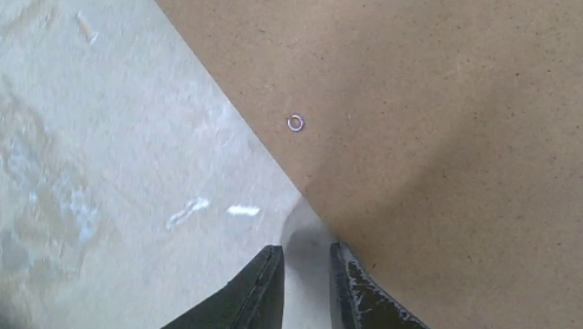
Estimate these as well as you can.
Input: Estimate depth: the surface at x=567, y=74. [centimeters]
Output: About 12.1 cm.
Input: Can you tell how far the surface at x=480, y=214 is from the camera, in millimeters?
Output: I'd say 135 mm.
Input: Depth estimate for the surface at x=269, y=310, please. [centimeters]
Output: Roughly 10.6 cm from the viewpoint.
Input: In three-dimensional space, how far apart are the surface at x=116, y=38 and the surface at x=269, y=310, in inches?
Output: That's roughly 3.8 in.
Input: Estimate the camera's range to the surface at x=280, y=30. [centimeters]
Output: The camera is 14.1 cm from the surface at x=280, y=30.
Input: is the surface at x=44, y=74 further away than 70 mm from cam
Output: Yep
